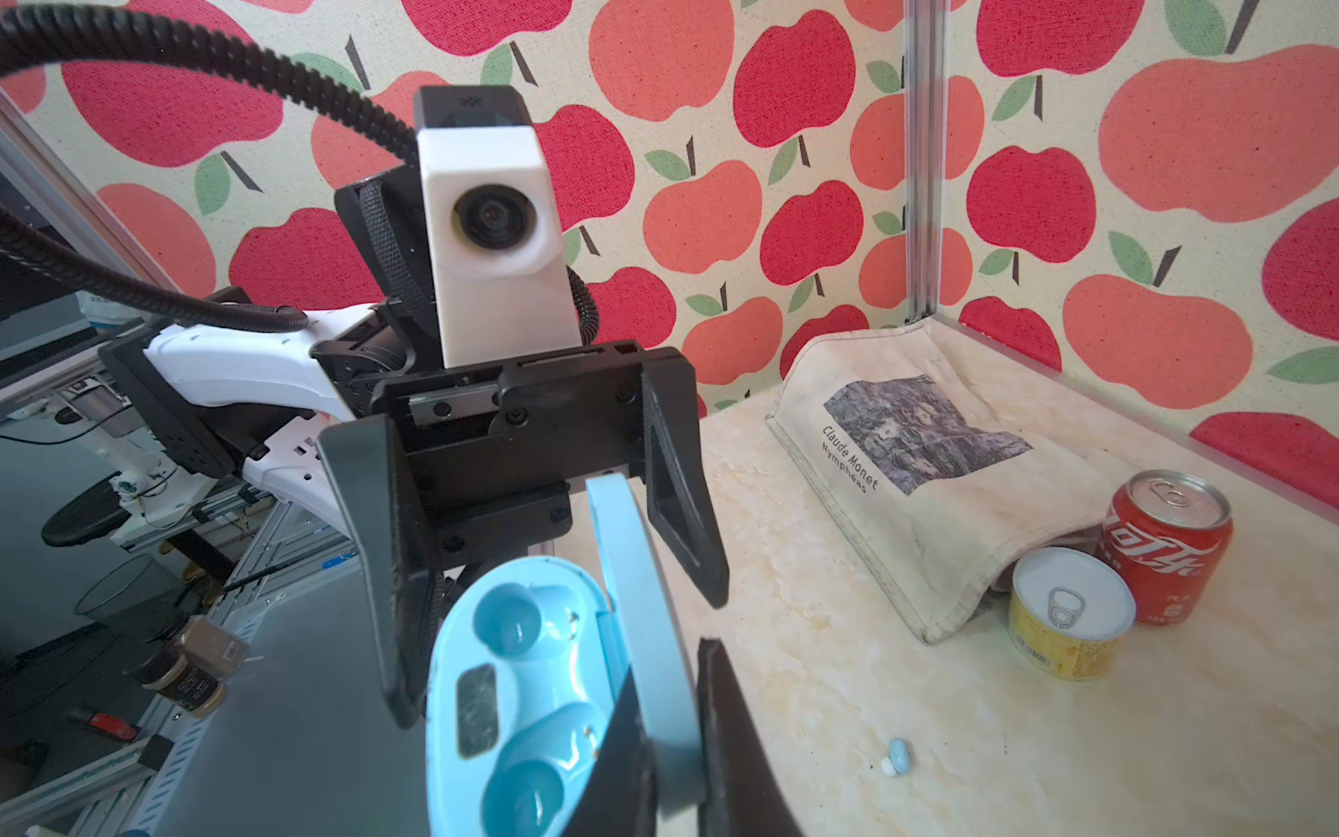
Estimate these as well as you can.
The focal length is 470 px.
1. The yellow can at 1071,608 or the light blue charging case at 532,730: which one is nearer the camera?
The light blue charging case.
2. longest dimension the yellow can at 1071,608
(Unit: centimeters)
About 9.4 cm.
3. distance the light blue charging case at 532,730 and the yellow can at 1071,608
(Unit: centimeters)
About 44.2 cm.
